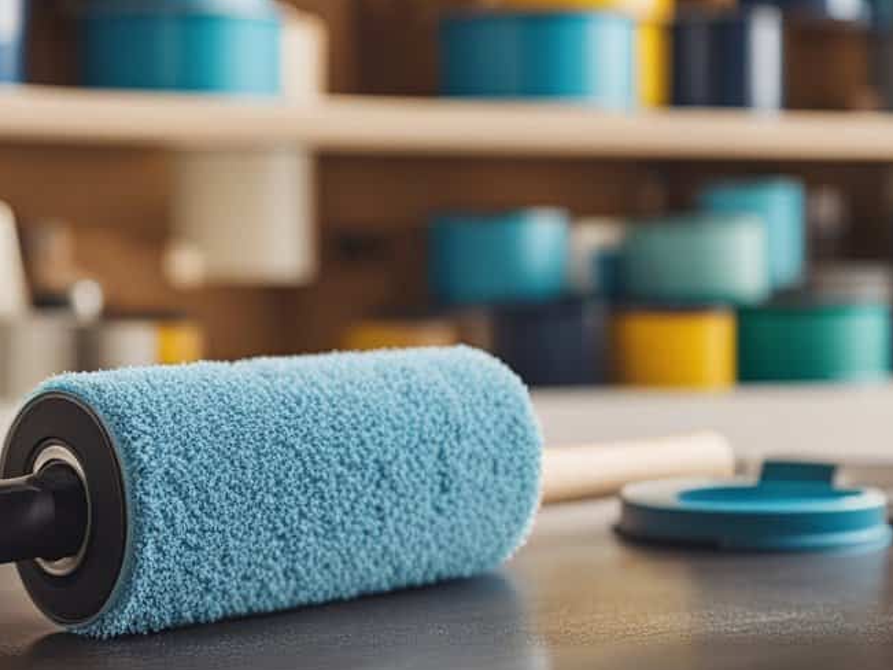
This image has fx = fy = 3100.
Query: Okay, the paint roller cover located at column 310, row 479 versus the paint can located at column 538, row 56: which one's closer to the camera?
A. the paint can
B. the paint roller cover
Result: B
Query: What's the z-distance of the blue paint roller located at column 139, row 504 from the camera?
A. 1298 mm
B. 497 mm
C. 803 mm
D. 308 mm
Result: C
Query: Can you tell how far the can lid located at column 757, row 511 is from the camera?
A. 600 mm
B. 920 mm
C. 2166 mm
D. 1412 mm
Result: B
Query: If I'm looking through this camera, how far away is point column 331, row 440?
A. 836 mm
B. 415 mm
C. 206 mm
Result: A
Query: Would point column 124, row 412 be more than 500 mm from the camera in this shot?
A. No
B. Yes
Result: B
Query: How far do you reckon the can lid located at column 757, row 511 is from the paint roller cover located at column 310, row 479?
A. 236 mm
B. 161 mm
Result: B
